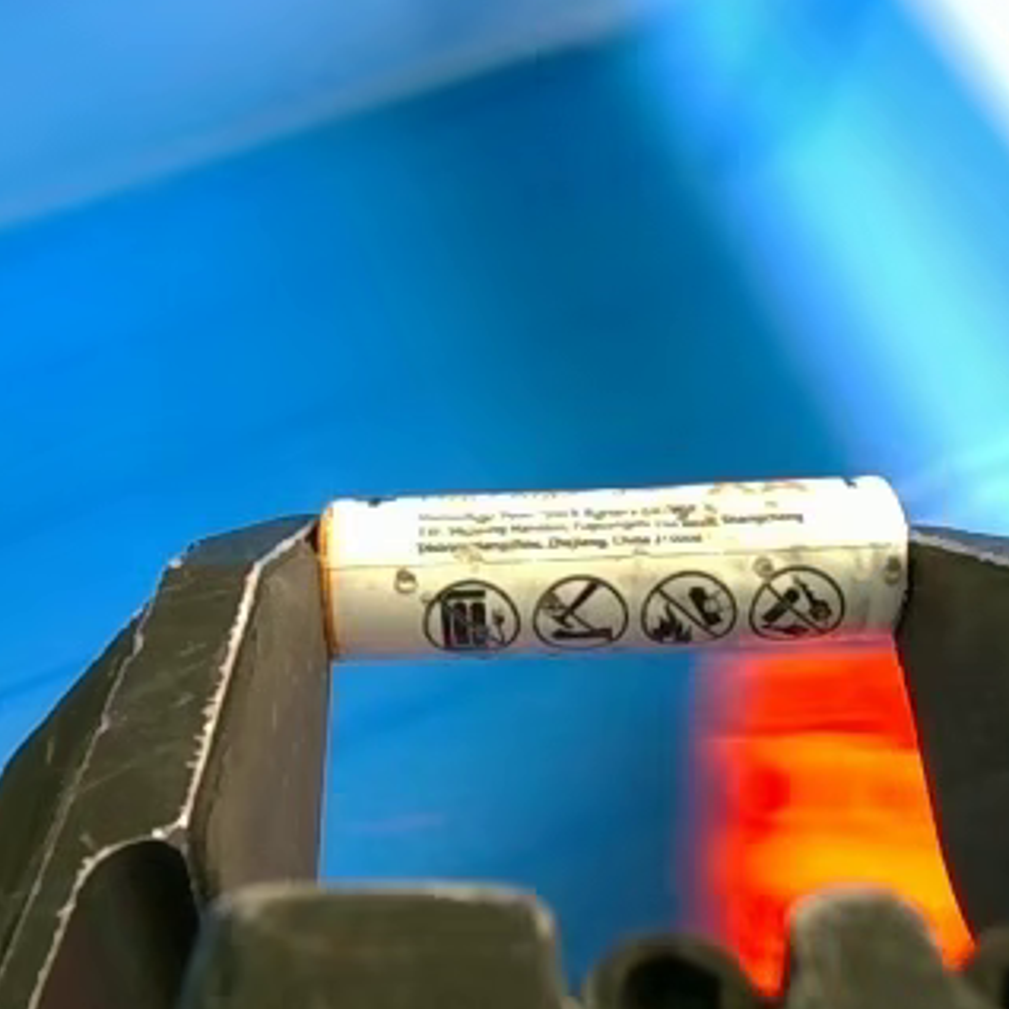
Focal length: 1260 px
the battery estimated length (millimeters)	46
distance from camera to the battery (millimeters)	100
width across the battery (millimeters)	13
